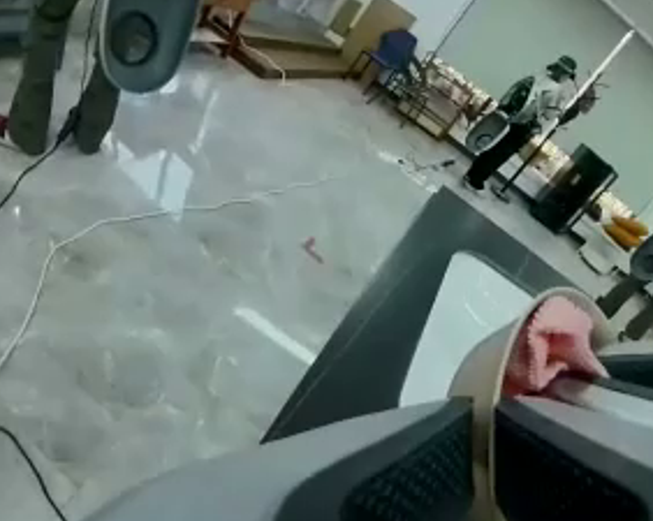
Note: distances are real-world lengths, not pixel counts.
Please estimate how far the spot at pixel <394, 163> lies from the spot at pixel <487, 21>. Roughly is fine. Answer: Just about 239 cm.
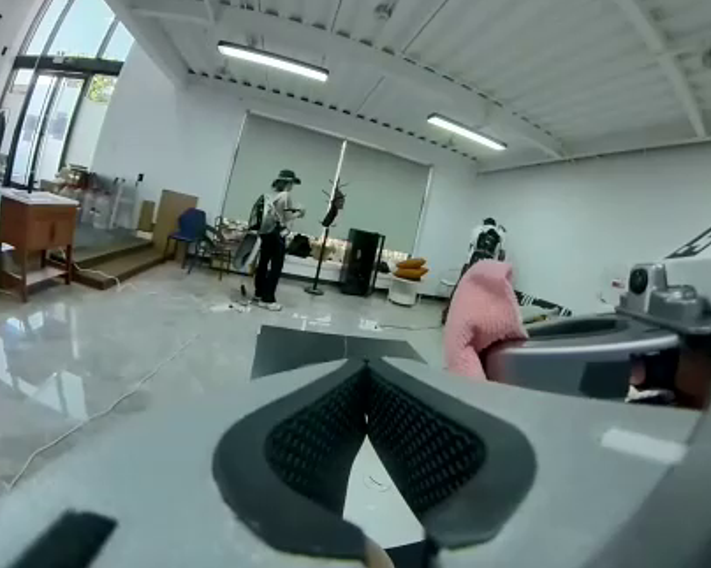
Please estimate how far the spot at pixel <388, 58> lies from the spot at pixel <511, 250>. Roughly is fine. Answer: Just about 338 cm.
